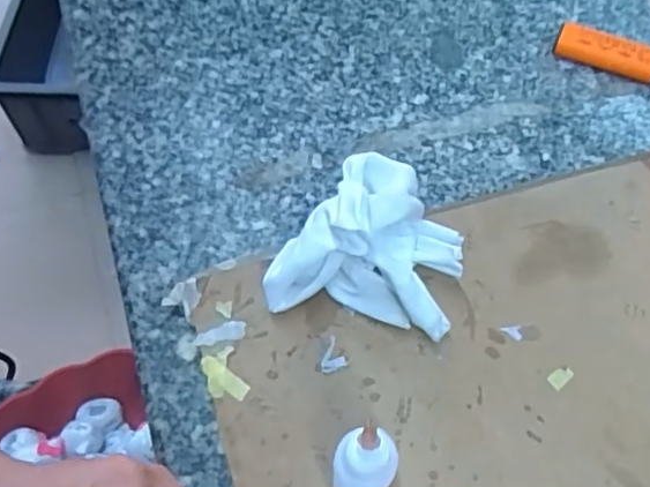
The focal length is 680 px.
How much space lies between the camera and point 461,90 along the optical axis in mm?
423

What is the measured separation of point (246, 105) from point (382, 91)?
3.32 inches

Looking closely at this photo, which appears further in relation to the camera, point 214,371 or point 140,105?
point 140,105

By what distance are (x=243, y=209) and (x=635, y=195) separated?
0.217 m

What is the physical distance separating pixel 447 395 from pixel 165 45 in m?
0.285

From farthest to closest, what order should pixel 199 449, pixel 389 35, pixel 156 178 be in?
pixel 389 35, pixel 156 178, pixel 199 449

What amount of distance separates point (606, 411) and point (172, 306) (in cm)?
21.7

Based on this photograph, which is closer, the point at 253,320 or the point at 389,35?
the point at 253,320

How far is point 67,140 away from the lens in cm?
121.7

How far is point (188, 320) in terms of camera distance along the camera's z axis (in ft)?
1.118

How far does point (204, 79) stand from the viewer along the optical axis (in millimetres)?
431

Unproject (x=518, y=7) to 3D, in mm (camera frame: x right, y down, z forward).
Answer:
(132, -161, 459)

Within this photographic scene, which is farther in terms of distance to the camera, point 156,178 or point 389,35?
point 389,35

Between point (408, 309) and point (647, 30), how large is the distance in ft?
0.930

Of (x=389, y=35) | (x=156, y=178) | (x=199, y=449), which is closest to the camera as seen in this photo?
(x=199, y=449)

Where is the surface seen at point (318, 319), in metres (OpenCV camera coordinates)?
(-0.003, 0.037, 0.332)

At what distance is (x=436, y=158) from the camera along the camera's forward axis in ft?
1.304

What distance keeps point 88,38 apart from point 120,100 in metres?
0.058

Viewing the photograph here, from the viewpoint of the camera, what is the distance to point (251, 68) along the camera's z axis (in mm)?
435

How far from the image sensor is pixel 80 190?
129.9cm

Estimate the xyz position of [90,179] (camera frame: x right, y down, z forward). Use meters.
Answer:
(-0.429, -0.117, 1.292)

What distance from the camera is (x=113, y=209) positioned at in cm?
38.1

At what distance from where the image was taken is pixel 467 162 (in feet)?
1.297
